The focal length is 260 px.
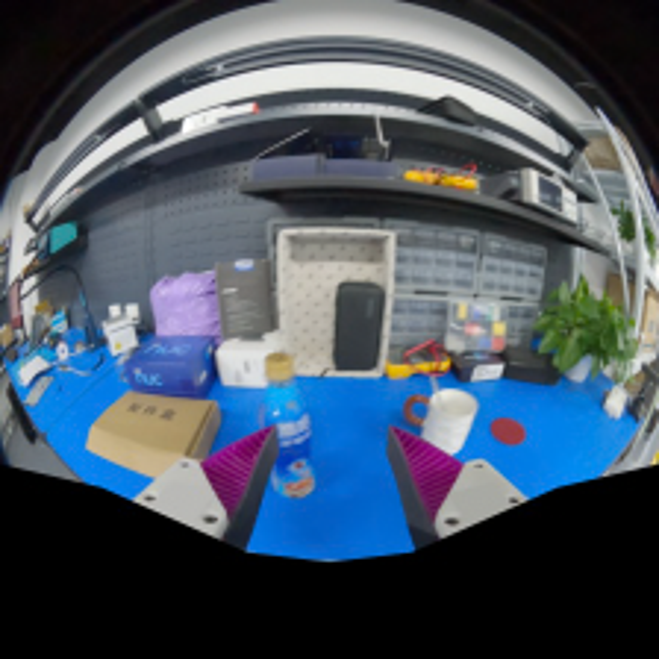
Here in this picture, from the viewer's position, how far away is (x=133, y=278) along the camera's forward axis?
818mm

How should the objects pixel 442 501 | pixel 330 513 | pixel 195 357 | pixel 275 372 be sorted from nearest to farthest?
pixel 442 501
pixel 275 372
pixel 330 513
pixel 195 357

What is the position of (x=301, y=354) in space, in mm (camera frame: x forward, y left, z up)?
(688, 80, -71)

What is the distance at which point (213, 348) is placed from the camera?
60.3 cm

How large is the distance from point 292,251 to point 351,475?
502 mm

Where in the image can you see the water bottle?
[289,430]

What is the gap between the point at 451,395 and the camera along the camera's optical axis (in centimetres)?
40.4

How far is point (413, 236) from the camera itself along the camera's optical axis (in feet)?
1.95

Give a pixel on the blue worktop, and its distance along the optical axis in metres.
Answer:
(354, 486), 0.328 metres

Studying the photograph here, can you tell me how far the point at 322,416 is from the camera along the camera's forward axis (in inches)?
19.47

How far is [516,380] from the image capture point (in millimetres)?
573

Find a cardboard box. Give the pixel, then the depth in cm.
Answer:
(151, 433), 30.9 cm

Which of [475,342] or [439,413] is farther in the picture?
[475,342]

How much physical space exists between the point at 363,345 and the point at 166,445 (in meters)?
0.47

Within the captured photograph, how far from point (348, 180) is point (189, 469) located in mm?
496

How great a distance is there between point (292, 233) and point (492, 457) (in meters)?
0.60

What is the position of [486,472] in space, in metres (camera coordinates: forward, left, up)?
(0.077, -0.064, -0.059)

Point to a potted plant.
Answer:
(586, 322)

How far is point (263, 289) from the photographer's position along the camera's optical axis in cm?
61.5

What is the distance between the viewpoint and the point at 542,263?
593mm

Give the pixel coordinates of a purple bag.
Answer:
(189, 301)

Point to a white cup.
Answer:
(448, 419)
